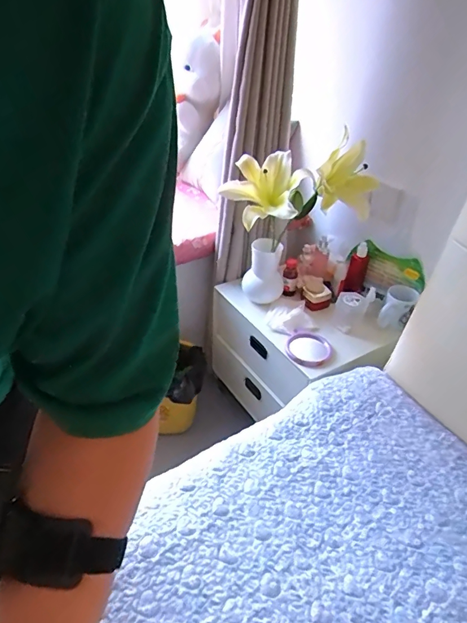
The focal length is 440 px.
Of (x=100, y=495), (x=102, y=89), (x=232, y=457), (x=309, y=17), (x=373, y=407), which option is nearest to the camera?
(x=102, y=89)

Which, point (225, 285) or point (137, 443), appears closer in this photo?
point (137, 443)

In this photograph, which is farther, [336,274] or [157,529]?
[336,274]

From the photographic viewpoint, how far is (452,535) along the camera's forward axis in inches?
27.10

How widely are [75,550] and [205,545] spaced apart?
0.47 metres

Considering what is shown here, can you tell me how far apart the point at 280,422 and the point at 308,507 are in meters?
0.17

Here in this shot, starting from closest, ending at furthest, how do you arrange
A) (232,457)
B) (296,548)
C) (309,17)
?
1. (296,548)
2. (232,457)
3. (309,17)

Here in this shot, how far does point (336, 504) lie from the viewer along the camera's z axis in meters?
0.73

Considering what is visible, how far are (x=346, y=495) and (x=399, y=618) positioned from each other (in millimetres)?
183

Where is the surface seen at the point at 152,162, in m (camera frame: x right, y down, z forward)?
(-0.039, -0.072, 0.211)

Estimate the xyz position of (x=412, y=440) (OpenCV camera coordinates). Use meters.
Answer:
(0.330, 0.239, 0.812)

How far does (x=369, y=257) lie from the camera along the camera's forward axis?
3.775 ft

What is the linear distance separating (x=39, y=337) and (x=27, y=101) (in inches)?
5.21

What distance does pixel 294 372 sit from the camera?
1.05m

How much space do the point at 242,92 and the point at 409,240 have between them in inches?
20.95

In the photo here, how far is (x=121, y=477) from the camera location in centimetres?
30.8

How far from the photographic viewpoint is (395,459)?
792mm

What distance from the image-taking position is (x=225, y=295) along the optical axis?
124.3 cm

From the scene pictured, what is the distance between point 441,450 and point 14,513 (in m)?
0.74

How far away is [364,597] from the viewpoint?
2.042 ft

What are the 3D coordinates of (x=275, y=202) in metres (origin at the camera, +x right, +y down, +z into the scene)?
(0.087, -0.224, 0.907)

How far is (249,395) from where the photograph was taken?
1.29m

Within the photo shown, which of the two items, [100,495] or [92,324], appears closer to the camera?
[92,324]
